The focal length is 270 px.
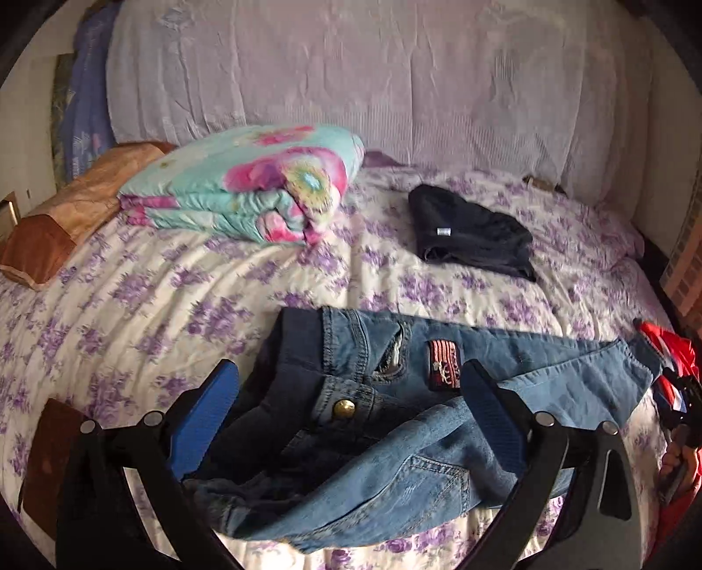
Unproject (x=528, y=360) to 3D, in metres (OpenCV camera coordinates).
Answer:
(0.216, 0.088, 0.263)

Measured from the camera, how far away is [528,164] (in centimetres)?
55.8

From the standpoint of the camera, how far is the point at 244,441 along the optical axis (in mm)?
176

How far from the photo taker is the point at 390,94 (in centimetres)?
56.1

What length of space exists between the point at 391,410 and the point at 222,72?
0.85 meters

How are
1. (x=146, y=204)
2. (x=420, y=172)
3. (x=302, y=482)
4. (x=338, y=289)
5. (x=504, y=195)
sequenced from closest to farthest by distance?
(x=302, y=482) < (x=338, y=289) < (x=146, y=204) < (x=504, y=195) < (x=420, y=172)

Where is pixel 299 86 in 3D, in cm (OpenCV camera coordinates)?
(-12.8, -53.1, 55.7)

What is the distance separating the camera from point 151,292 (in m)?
0.28

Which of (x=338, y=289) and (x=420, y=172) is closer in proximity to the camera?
(x=338, y=289)

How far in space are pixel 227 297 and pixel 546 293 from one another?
51.4 centimetres

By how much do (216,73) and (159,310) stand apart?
688mm

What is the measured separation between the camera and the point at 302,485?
15.8 cm

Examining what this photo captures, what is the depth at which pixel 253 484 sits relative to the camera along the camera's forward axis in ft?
0.50

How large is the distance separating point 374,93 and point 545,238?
22.09 inches

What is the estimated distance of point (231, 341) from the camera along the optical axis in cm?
24.8

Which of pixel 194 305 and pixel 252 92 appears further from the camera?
pixel 252 92

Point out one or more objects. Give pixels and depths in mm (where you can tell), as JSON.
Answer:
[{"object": "folded floral blanket", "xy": [246, 189], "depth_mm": 353}, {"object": "flowered bedspread", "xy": [145, 281], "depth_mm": 292}, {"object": "dark folded garment", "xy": [470, 237], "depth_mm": 422}, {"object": "blue jeans", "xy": [421, 421]}, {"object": "brown pillow", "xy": [66, 211]}, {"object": "brass waist button", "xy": [345, 409], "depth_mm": 199}]

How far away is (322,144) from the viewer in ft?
1.54
